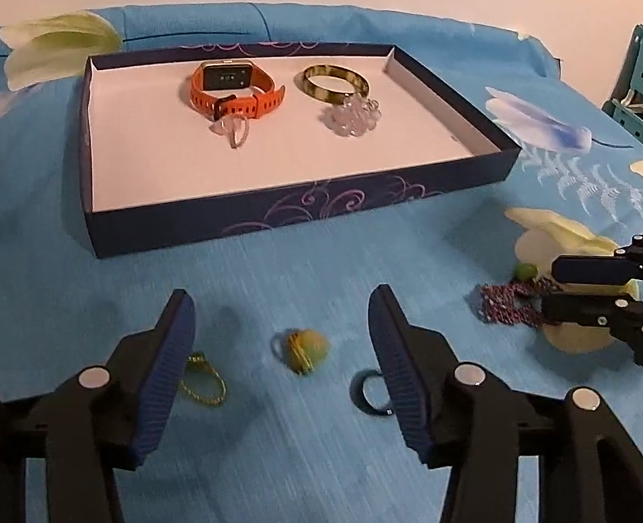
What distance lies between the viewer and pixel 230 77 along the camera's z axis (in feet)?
0.984

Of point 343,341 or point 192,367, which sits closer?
point 192,367

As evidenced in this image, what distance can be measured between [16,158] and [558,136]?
0.498 meters

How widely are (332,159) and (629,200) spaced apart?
1.007 feet

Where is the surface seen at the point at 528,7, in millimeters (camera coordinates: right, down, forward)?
(352, -387, 516)

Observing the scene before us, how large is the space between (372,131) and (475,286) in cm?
15.1

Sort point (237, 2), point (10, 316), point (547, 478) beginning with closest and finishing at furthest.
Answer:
1. point (547, 478)
2. point (10, 316)
3. point (237, 2)

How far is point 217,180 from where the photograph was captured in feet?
0.783

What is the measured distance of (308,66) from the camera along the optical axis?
1.148 ft

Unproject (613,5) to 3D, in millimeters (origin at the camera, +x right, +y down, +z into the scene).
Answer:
(653, -497, 592)

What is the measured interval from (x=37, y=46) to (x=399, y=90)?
0.354 metres

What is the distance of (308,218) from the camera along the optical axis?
0.230 m

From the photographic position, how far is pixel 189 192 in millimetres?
227

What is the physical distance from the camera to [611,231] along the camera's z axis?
0.942 ft

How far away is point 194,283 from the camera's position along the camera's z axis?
0.191 metres

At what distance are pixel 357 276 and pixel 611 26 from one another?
0.911m

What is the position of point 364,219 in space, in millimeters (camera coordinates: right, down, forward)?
(26, -24, 244)

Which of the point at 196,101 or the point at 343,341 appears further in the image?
the point at 196,101

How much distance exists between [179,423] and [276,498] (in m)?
0.047

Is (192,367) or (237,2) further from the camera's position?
(237,2)

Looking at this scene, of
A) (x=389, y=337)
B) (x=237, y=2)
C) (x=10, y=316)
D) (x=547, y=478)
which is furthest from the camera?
(x=237, y=2)

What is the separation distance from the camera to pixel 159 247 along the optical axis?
19.6cm

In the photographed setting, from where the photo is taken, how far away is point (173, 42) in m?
0.337
